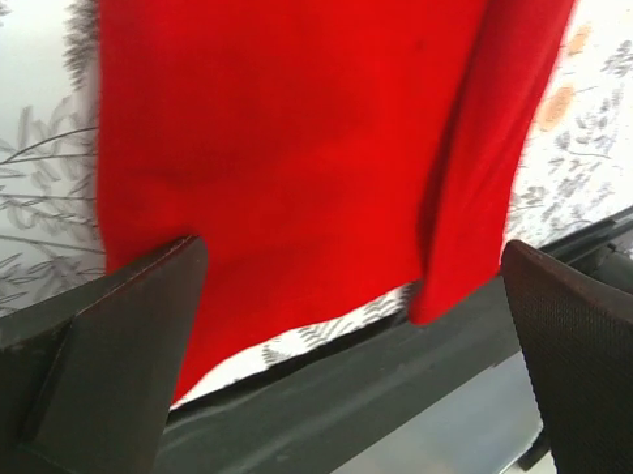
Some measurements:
**How far do I shift left or right to line up with the red cloth near <330, 41>?**
The left/right displacement of the red cloth near <330, 41> relative to the tool tip is 5mm to the left.

**What's the depth of the red cloth near <330, 41> in this frame?**
Measured from the camera, the red cloth near <330, 41> is 146mm away.

